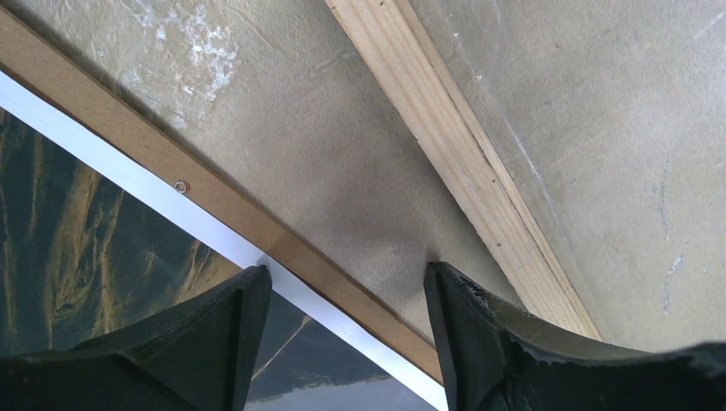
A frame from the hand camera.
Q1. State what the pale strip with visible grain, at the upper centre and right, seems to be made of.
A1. Wood.

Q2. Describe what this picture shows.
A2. Two black gripper fingers reach over a worn, greyish-beige surface with a pale wooden strip, a brown strip with a white edge, and a dark panel streaked with golden brown.

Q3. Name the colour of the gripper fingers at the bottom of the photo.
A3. The gripper fingers are black.

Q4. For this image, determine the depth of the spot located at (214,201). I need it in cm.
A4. 13.8 centimeters

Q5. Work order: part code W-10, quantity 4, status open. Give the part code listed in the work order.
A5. The part code is W-10.

